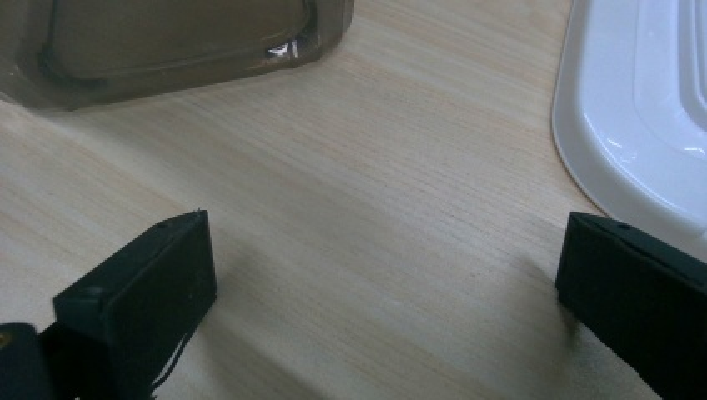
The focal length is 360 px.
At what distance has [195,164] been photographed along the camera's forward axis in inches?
4.55

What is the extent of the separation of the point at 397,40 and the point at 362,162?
0.06m

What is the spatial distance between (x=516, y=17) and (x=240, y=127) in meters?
0.12

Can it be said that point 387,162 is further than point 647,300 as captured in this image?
Yes

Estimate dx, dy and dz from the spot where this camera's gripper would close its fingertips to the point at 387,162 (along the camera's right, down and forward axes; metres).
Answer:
(0.002, -0.021, 0.003)

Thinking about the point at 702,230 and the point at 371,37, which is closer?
the point at 702,230

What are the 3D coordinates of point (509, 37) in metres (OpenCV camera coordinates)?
(0.062, -0.065, 0.142)

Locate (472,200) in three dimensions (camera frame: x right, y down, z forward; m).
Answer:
(0.037, 0.000, 0.110)

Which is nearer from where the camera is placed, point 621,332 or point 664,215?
point 621,332

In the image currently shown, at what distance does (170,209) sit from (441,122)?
9.1 centimetres

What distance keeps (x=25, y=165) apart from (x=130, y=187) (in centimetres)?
3.7

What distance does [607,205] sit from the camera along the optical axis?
0.11m

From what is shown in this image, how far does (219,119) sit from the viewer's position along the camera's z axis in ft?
0.41

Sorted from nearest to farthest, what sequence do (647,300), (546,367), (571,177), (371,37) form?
(647,300) → (546,367) → (571,177) → (371,37)

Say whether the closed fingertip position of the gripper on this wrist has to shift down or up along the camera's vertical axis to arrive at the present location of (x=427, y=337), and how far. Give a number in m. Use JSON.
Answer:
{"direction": "down", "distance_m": 0.027}

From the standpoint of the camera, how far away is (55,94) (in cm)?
12.7

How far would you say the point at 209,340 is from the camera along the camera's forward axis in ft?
0.30

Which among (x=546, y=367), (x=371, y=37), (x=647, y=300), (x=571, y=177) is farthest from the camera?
(x=371, y=37)

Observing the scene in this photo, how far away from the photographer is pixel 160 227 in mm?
73

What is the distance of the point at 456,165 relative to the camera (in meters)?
0.12

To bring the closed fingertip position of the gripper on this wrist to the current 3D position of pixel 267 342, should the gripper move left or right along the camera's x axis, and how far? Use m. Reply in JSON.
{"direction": "left", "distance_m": 0.030}

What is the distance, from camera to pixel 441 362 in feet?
0.29

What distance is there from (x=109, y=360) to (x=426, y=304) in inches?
2.76

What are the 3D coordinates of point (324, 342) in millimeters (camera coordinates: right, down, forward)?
(-7, 36, 91)

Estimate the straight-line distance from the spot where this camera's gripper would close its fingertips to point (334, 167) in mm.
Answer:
24

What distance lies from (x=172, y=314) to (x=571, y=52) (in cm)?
14.8

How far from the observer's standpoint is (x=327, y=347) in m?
0.09
